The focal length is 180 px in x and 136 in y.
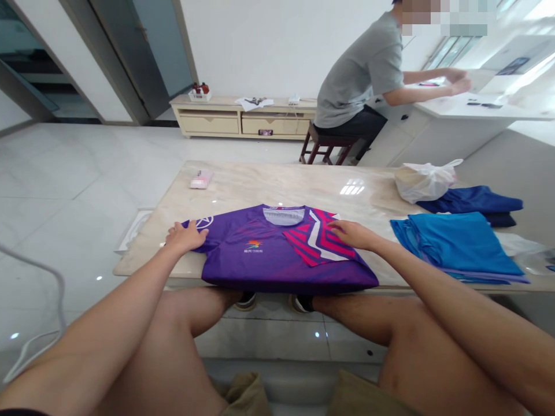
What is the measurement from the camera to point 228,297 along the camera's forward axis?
505 mm

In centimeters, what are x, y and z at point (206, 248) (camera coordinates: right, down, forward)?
(-21.5, 16.1, 51.3)

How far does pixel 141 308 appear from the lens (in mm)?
226

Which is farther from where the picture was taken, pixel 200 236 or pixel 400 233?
pixel 400 233

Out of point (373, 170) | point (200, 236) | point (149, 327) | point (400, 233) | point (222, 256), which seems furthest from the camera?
point (373, 170)

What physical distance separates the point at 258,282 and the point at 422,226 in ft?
1.835

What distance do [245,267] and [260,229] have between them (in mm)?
161

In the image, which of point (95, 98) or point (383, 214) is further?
point (95, 98)

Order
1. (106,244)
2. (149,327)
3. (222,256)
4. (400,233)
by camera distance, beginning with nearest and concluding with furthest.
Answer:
(149,327) < (222,256) < (400,233) < (106,244)

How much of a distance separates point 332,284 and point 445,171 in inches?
26.51

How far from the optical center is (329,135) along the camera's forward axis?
121.5 cm

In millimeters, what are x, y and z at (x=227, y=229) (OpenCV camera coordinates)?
(-166, 92, 568)

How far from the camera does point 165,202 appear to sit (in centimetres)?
63.7

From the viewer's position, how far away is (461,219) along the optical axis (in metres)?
0.623

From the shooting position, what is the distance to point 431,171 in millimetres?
711

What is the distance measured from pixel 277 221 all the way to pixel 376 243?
29.7cm

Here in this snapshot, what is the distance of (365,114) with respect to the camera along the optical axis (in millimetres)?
1130

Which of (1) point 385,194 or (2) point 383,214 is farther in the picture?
(1) point 385,194

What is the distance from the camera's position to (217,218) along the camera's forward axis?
1.978 ft

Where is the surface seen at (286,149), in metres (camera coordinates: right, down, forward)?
(0.075, -0.819, 1.938)

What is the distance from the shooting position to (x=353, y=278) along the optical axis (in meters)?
0.502

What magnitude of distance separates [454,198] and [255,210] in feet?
2.377

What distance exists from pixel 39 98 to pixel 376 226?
173.87 inches
